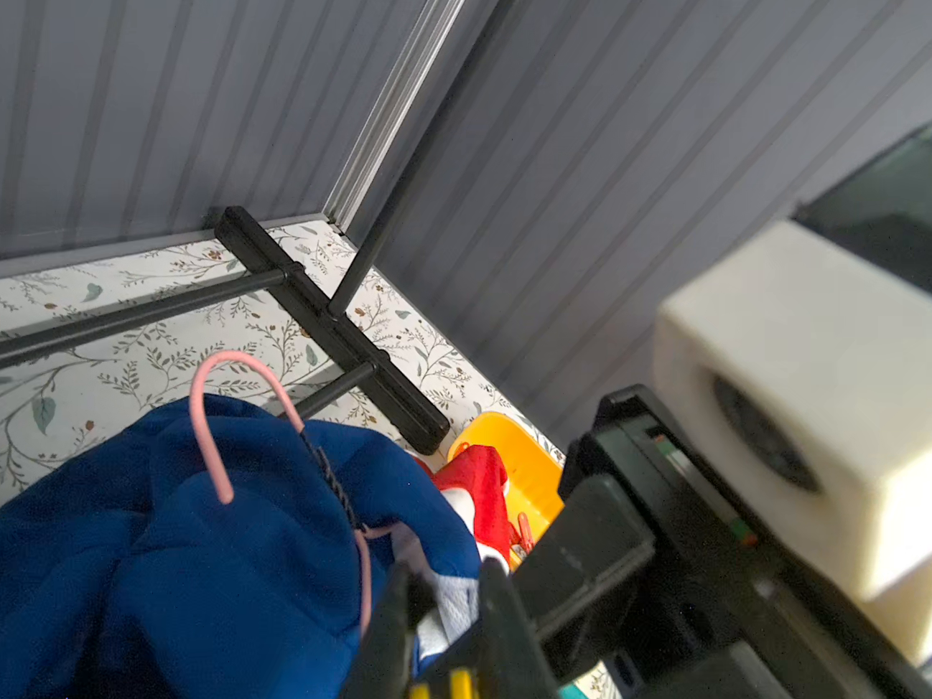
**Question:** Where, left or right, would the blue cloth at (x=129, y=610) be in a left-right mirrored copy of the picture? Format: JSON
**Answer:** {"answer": "right"}

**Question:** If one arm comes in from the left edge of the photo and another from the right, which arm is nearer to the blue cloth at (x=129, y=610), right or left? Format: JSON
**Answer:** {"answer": "left"}

